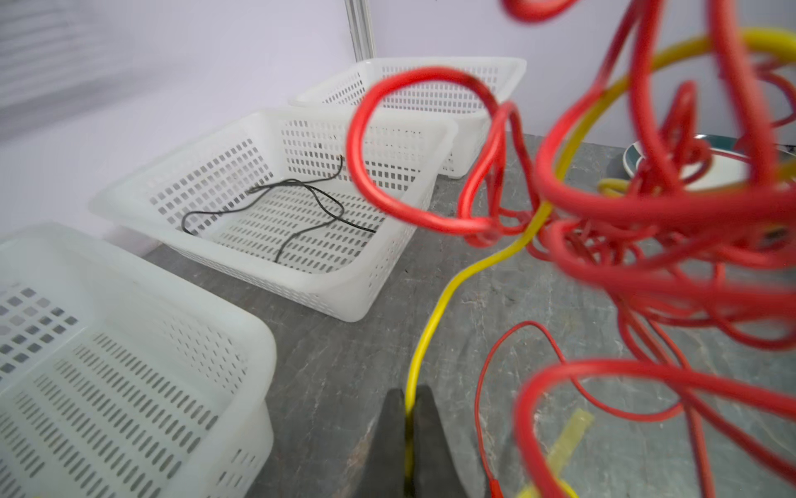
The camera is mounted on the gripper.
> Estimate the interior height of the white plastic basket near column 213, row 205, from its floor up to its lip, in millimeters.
99
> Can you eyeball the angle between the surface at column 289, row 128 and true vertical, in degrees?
13
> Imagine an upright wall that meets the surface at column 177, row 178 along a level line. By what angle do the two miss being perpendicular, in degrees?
75
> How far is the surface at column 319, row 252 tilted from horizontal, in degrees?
0
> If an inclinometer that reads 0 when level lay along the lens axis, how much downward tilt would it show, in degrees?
44
